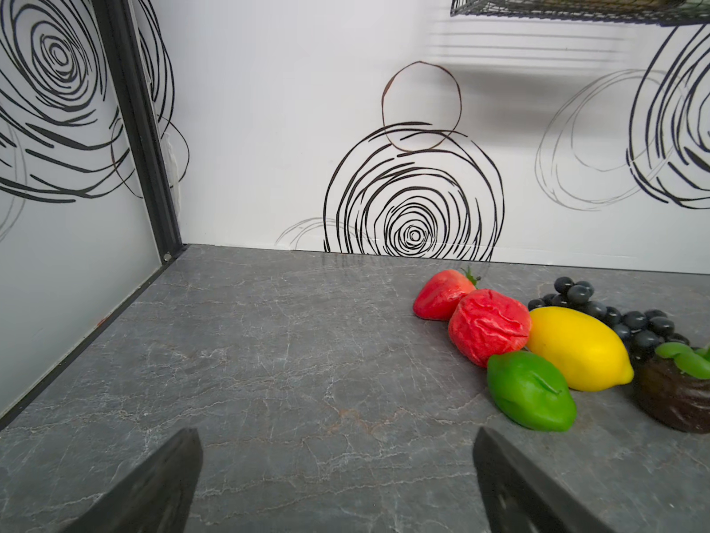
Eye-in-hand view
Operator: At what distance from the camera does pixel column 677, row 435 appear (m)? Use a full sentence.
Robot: From the lens, pixel column 677, row 435 is about 0.266 m away.
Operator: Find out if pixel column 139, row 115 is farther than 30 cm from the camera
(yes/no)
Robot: Yes
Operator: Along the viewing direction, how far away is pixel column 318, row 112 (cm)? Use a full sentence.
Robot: Measured from the camera, pixel column 318, row 112 is 46.6 cm away.
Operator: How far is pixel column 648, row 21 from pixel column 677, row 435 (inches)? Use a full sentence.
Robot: The vector from pixel column 648, row 21 to pixel column 677, row 435 has a length of 15.0 in.
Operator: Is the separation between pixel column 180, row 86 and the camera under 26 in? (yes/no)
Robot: Yes
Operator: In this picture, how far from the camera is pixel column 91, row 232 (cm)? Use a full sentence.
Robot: From where the picture was taken, pixel column 91, row 232 is about 36.1 cm away.
